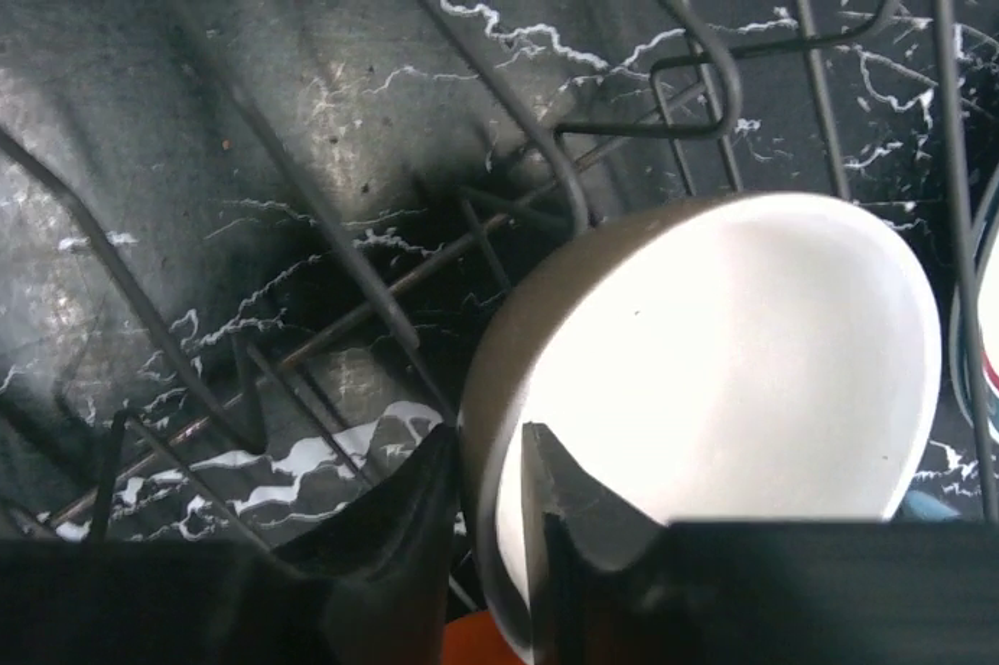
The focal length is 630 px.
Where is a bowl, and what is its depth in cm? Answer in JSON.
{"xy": [713, 342], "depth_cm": 17.2}
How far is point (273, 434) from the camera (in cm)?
18.0
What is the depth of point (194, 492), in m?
0.177
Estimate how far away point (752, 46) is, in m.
0.194
